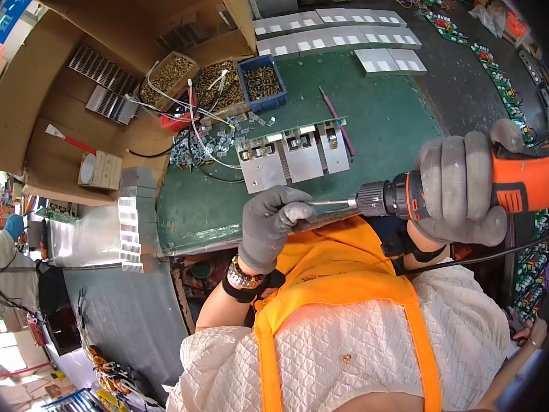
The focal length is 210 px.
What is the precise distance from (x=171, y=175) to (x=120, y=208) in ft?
0.561

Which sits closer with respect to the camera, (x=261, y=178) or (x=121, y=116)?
(x=261, y=178)

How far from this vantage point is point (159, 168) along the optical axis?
49.5 centimetres

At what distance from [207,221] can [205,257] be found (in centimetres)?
29.8

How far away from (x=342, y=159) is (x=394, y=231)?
0.147 meters

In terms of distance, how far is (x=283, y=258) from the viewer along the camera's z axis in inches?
22.30

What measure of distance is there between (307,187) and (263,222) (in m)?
0.209

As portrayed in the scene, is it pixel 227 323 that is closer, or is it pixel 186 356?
pixel 186 356

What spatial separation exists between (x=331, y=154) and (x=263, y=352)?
1.016ft

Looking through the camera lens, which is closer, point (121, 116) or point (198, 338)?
point (198, 338)

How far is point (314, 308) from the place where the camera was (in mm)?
236

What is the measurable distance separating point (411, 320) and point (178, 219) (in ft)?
1.659

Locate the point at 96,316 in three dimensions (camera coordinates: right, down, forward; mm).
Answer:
(-709, 466, 535)

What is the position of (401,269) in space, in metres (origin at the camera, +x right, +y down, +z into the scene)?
(0.213, 0.106, 0.293)

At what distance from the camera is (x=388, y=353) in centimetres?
14.9

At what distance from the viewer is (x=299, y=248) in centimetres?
58.9

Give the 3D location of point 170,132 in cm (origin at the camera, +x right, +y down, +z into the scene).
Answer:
(-28.0, -19.8, 49.5)

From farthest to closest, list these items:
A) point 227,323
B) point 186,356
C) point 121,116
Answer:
point 121,116 > point 227,323 > point 186,356

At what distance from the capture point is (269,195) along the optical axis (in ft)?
0.856

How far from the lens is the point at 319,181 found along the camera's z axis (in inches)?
17.34

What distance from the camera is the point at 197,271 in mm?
752

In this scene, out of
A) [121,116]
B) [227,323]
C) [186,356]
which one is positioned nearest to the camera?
[186,356]

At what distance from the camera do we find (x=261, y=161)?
13.82 inches
